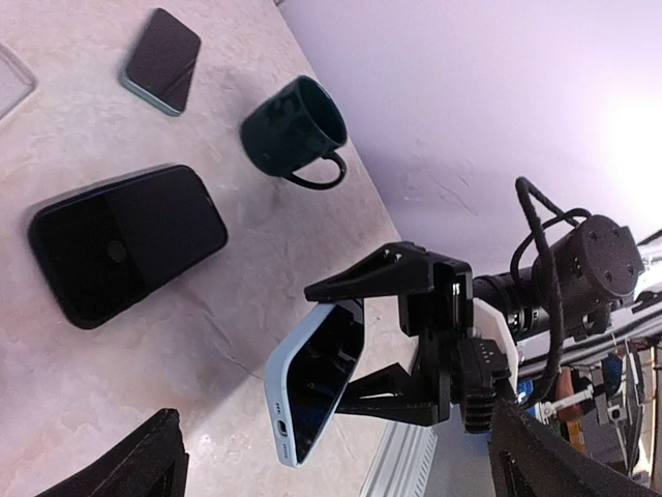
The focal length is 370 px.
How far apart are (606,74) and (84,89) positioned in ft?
2.62

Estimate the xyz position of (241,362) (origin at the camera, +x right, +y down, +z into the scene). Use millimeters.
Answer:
(-70, 88, 267)

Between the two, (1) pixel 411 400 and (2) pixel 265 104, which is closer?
(1) pixel 411 400

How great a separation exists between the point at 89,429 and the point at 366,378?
0.20 meters

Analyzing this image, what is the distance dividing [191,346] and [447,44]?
26.75 inches

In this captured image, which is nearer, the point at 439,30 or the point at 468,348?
the point at 468,348

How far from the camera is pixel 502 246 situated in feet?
2.33

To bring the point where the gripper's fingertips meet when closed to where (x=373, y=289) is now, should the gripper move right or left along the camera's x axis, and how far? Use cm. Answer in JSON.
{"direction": "right", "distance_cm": 2.4}

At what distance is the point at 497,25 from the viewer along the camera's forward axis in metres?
0.56

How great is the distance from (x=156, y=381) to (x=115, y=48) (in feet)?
0.92

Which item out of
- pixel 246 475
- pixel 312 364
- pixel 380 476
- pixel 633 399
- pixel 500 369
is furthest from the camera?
pixel 633 399

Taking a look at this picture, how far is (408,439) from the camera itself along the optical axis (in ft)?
1.42

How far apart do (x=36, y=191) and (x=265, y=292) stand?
0.21 m

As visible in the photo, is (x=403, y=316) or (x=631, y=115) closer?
(x=403, y=316)

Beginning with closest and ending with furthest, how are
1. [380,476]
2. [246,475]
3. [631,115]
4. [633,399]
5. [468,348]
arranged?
[468,348], [246,475], [380,476], [631,115], [633,399]

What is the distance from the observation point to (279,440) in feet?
0.55

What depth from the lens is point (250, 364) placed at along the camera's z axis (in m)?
0.28

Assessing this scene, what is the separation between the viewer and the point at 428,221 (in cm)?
74.9

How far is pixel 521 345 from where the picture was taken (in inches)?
29.23

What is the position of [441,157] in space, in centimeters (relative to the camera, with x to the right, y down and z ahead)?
(21.8, -18.3, 69.7)

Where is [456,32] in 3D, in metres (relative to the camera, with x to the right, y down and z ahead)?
(0.241, -0.419, 0.596)

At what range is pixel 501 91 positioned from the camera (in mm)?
606

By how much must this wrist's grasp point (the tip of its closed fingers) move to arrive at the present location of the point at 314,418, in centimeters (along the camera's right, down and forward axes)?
(-1.1, 4.8, 10.4)

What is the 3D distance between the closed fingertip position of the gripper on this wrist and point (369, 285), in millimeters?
128

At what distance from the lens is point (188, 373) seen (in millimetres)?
224

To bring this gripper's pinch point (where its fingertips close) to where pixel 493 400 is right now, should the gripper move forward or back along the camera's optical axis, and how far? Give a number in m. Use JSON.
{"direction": "forward", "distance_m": 0.052}

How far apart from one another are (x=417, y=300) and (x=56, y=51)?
0.34 m
